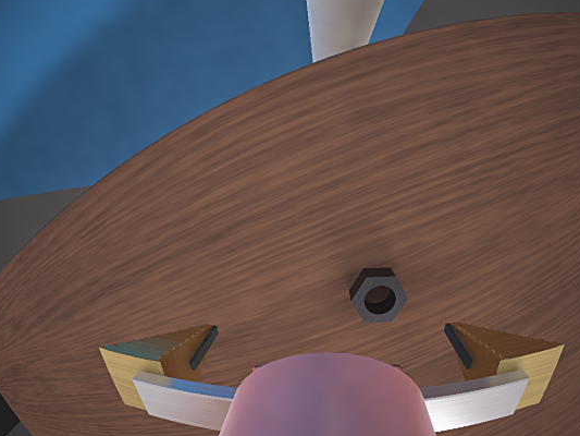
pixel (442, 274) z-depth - 14.4 centimetres
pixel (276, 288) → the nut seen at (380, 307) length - 5.7 centimetres
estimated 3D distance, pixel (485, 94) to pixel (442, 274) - 10.5 centimetres
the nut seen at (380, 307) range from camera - 14.4 centimetres
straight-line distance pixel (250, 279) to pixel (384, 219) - 7.8 centimetres
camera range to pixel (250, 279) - 15.7 centimetres
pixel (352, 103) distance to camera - 13.5 centimetres
